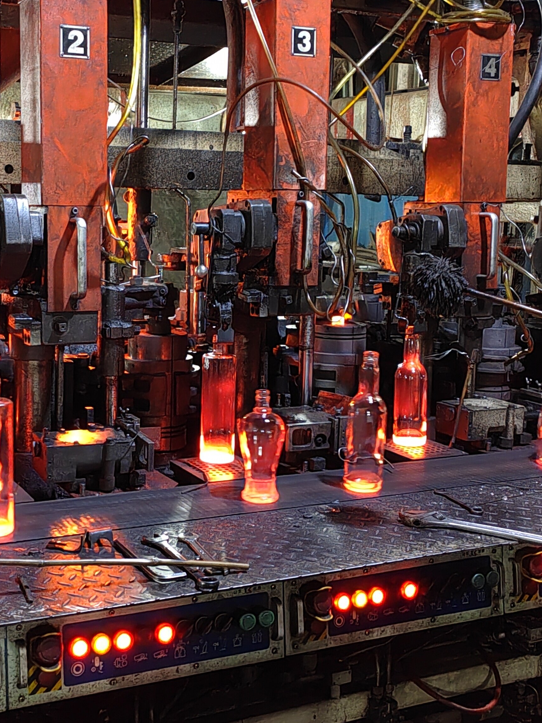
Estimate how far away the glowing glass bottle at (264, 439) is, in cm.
194.3
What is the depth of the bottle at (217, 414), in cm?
244.1
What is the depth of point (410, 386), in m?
2.40
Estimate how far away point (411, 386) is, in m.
2.40
